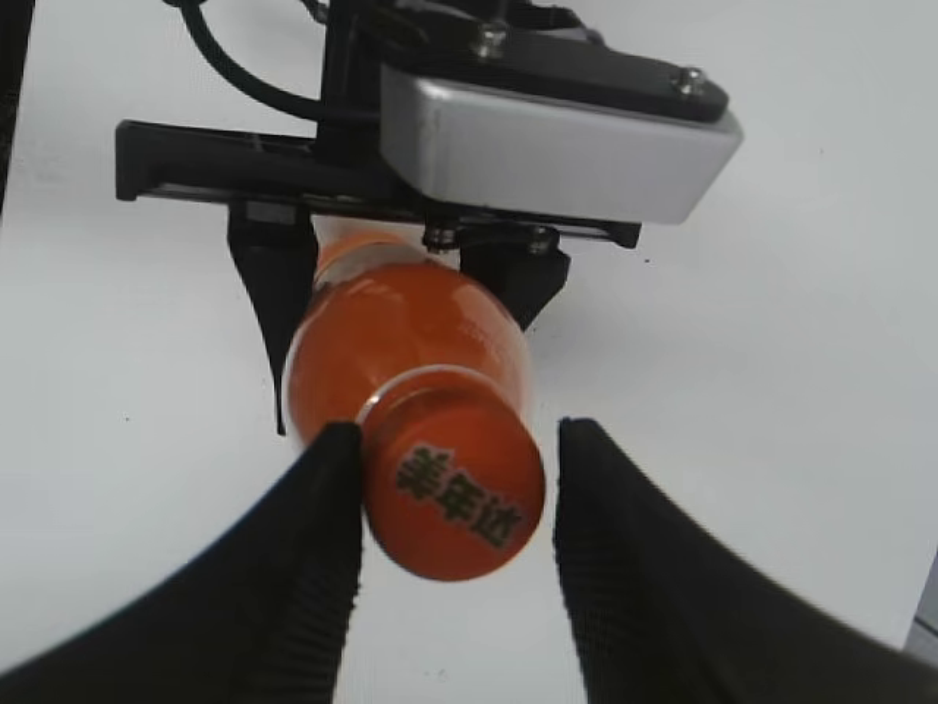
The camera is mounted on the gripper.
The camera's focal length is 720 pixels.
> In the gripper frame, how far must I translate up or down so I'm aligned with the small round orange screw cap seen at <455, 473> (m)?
0.009 m up.
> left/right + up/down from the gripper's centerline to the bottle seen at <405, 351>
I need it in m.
0.011 m left, then 0.010 m up.
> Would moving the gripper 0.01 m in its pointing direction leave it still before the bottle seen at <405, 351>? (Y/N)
Y.
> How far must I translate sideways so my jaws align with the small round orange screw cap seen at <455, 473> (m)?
0.002 m left.
